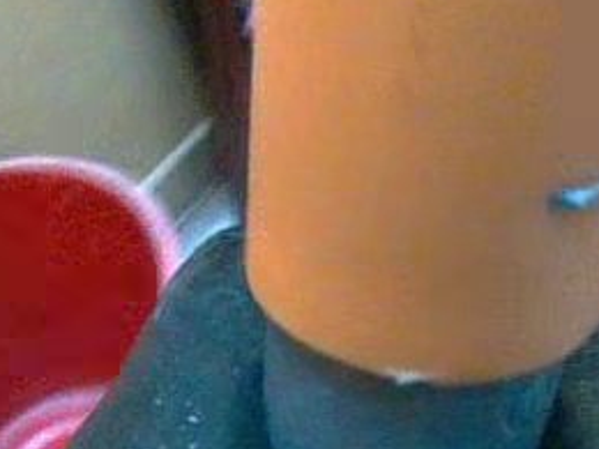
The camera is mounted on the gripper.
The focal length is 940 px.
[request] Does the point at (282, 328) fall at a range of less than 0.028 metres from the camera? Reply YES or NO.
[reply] NO
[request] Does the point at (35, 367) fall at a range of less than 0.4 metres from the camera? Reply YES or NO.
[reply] NO
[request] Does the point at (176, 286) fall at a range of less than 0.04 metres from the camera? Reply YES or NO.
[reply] NO
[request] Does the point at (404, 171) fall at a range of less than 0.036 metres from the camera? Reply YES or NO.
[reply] NO
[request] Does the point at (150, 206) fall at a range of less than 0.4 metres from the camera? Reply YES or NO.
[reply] NO
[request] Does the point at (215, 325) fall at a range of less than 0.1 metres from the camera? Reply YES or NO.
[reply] YES
